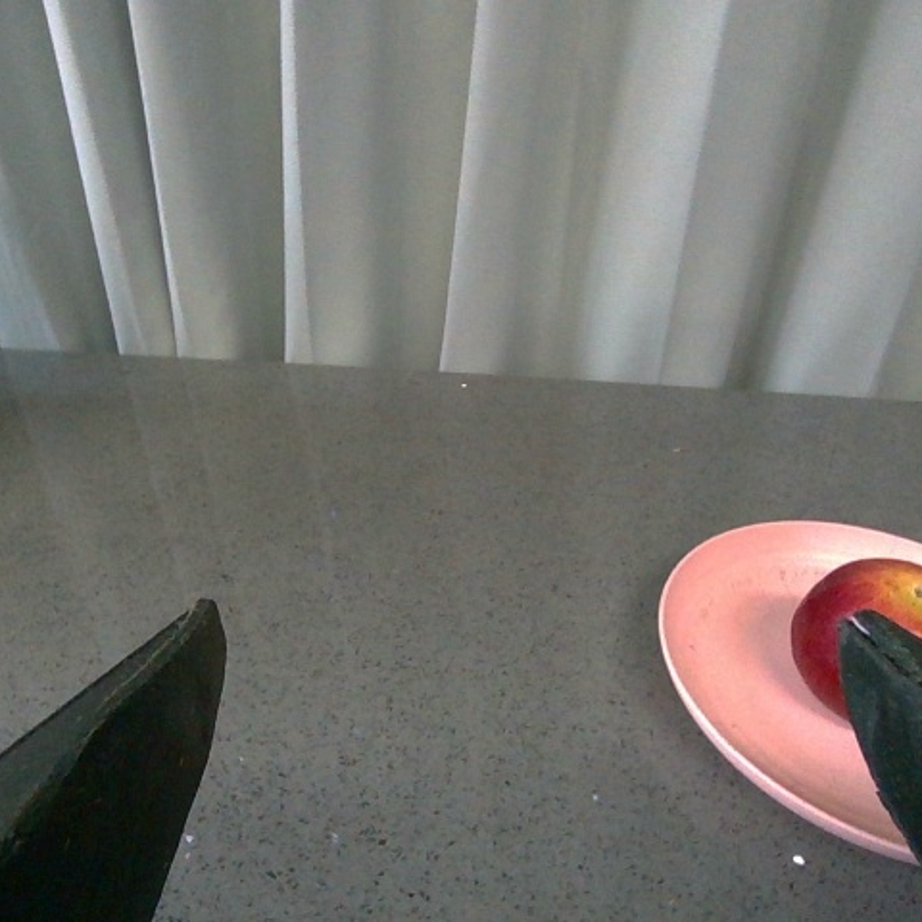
[request] If the plate near x=730, y=596 were dragged vertically to the bottom of the photo, would the bottom-left quarter contain it?
[reply] No.
[request] Which way should the camera pan to push the apple near x=901, y=590 out of the frame as quickly as possible: right or left?
[reply] Left.
[request] After a quarter turn to the left, which edge would the apple near x=901, y=590 be closer to, the bottom or top?
[reply] Top.
